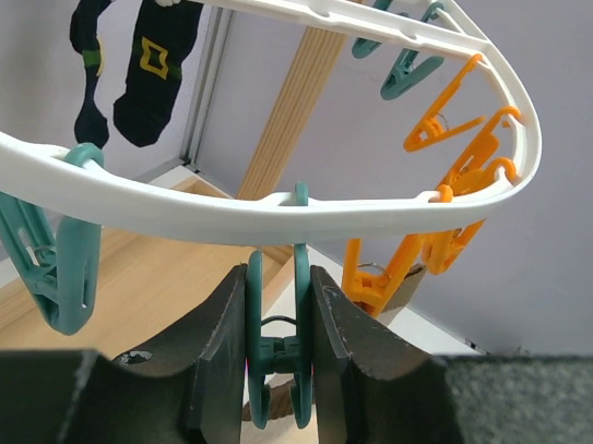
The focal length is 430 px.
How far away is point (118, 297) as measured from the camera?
555mm

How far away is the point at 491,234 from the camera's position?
0.732 m

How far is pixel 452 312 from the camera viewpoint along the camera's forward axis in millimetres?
831

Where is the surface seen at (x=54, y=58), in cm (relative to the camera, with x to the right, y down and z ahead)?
(-26.7, -18.0, 46.3)

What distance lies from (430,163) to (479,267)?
8.18 inches

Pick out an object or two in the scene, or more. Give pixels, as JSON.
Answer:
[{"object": "teal peg", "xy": [260, 335]}, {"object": "hanger", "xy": [205, 207]}]

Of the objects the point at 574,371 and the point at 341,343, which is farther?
the point at 341,343

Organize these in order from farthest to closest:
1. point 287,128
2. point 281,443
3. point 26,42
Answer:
point 287,128
point 26,42
point 281,443

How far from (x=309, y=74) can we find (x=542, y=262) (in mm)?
489

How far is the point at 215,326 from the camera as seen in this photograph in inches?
3.74

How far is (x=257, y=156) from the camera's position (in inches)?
25.18

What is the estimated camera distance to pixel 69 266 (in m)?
0.122

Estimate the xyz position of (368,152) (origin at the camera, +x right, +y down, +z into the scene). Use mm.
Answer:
(116, -120, 754)

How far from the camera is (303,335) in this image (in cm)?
12.8

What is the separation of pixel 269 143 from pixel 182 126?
293mm

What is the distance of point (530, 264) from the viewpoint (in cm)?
73.0

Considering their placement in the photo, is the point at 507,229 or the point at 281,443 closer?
the point at 281,443

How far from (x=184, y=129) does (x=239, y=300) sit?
2.545 ft
